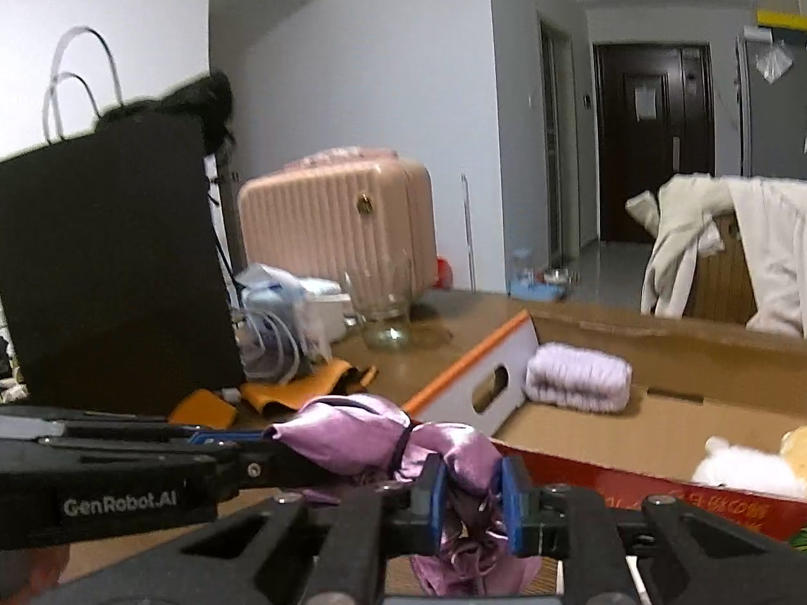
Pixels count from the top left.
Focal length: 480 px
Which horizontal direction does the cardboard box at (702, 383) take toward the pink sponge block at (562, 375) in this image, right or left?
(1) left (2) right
1
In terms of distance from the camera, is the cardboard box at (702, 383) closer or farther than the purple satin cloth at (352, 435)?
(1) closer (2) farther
2
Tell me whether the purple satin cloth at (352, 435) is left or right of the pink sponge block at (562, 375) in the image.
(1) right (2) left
2
